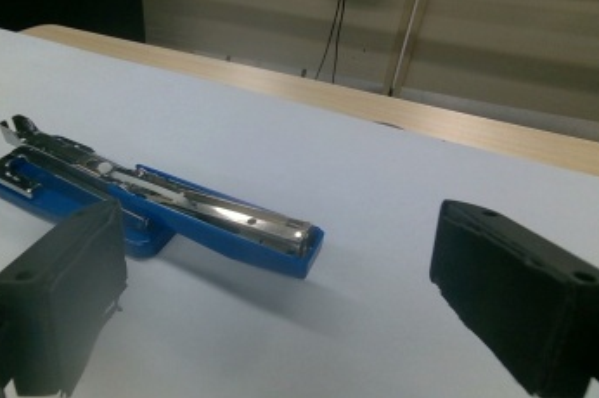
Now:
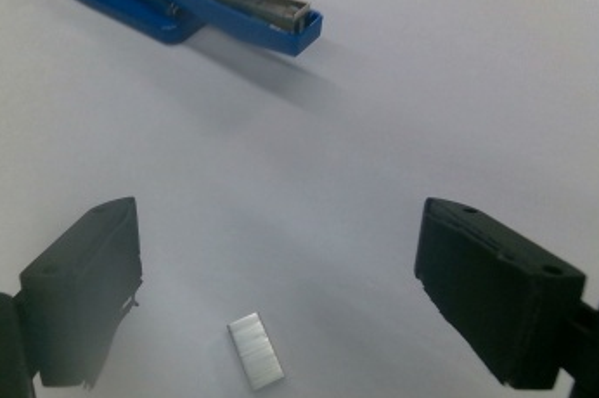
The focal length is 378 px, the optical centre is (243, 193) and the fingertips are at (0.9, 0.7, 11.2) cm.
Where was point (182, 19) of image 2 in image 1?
[155, 232]
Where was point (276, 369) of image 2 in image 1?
out of view
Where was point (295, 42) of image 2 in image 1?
[300, 265]
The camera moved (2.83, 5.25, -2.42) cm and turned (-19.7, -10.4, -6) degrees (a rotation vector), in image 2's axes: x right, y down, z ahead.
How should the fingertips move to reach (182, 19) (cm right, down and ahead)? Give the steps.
In image 1: (155, 232)
Lens distortion: small
Corrected for the turn = (155, 232) rotated by (19.7, 10.4, 6) degrees = (228, 95)
Shift in y = 95 - 19 = 76 px
Pixels from centre = 95 - 193 = -98 px
Depth = (focal length * move down - pixels from centre * move ahead) / shift = (378 * 5.25 - (-98) * (-2.42)) / 76 = (1984.5 - 237.16) / 76 = 1747.34 / 76 = 23.0 cm
Right of the camera = (x - centre x) * depth / focal length = (182 - 243) * 23.0 / 378 = -3.7 cm
Down from the camera = (y - centre y) * depth / focal length = (19 - 193) * 23.0 / 378 = -10.6 cm
From the fingertips = (right, down, depth) - fingertips = (-3.7, -10.6, 23.0) - (0.9, 0.7, 11.2) = (-4.6, -11.3, 11.8) cm
Between the fingers? no
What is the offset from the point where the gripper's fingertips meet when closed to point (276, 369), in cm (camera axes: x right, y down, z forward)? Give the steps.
In image 1: out of view, so can't triangulate
Depth by eye ≈ 13.7 cm
Right of the camera = (x - centre x) * depth / focal length = (276 - 243) * 13.7 / 378 = 1.2 cm
Down from the camera = (y - centre y) * depth / focal length = (369 - 193) * 13.7 / 378 = 6.4 cm
From the fingertips = (right, down, depth) - fingertips = (1.2, 6.4, 13.7) - (0.9, 0.7, 11.2) = (0.3, 5.7, 2.5) cm
Between the fingers? no
